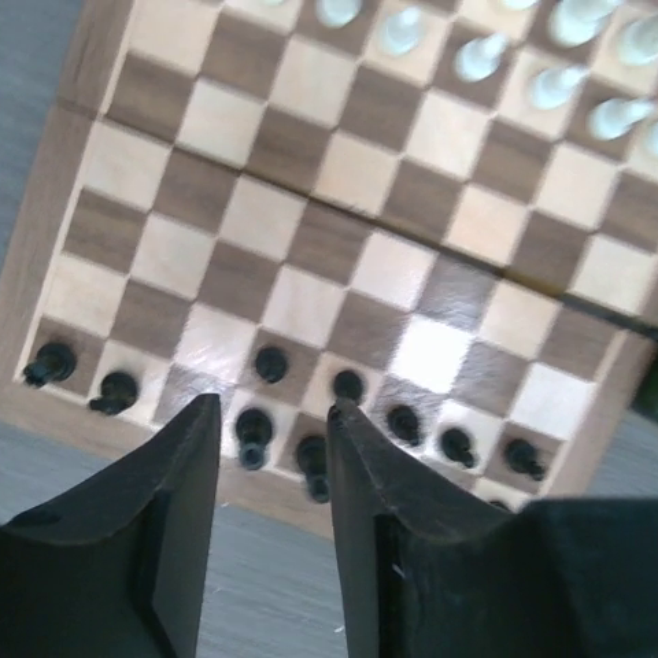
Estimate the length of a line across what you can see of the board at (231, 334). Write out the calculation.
Real size ~ 28.4 cm
Opposite edges: (10, 253), (594, 467)
Size in the image = sqrt((594 - 10)**2 + (467 - 253)**2) = 622 px
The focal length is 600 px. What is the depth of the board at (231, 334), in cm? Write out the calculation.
Depth = focal length * real size / size in the image = 600 * 28.4 / 622 = 27.4 cm
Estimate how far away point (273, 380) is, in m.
0.26
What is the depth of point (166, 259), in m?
0.26
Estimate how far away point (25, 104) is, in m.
0.27
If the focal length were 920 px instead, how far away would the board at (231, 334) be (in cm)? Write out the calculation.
Depth = focal length * real size / size in the image = 920 * 28.4 / 622 = 42.0 cm
